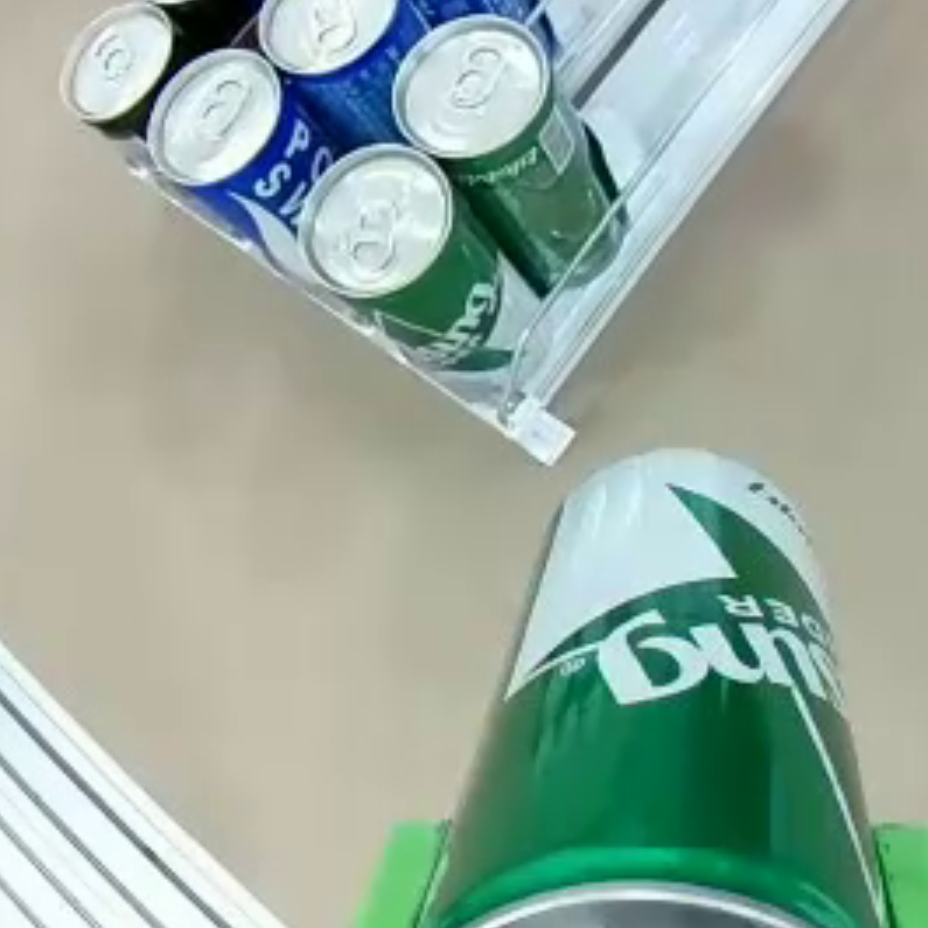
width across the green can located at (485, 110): 1.8 inches
